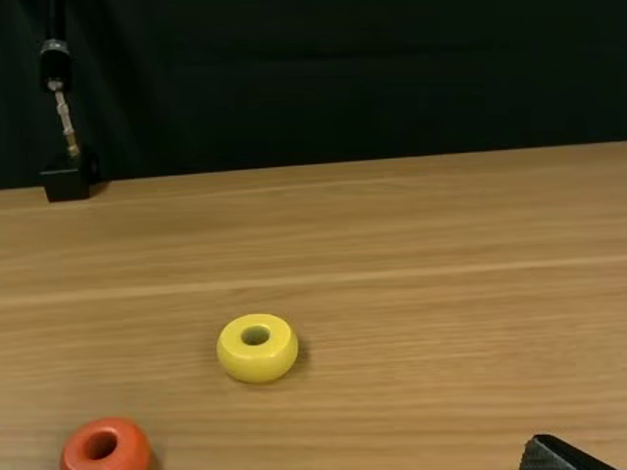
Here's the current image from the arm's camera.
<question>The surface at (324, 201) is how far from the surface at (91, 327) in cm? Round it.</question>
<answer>25</answer>
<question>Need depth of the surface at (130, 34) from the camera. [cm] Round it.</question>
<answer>64</answer>
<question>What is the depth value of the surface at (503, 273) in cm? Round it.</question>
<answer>41</answer>
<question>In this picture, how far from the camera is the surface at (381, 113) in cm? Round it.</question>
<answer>70</answer>
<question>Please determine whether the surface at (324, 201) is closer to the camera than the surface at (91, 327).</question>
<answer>No</answer>
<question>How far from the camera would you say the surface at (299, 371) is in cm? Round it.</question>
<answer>33</answer>
